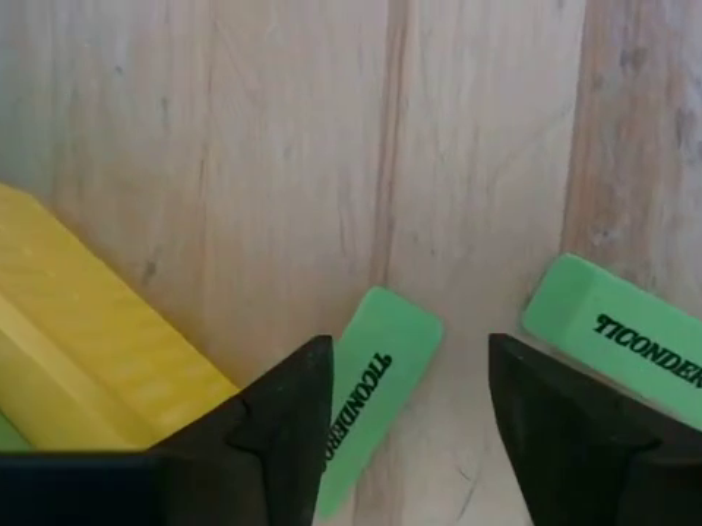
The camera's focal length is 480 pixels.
**Camera distance of the yellow basket near (16,314) in centimeters?**
About 9.3 centimeters.

**how much left or right till im lined up with the yellow basket near (16,314)
[centimeters]**
Left: 7.9 centimeters.

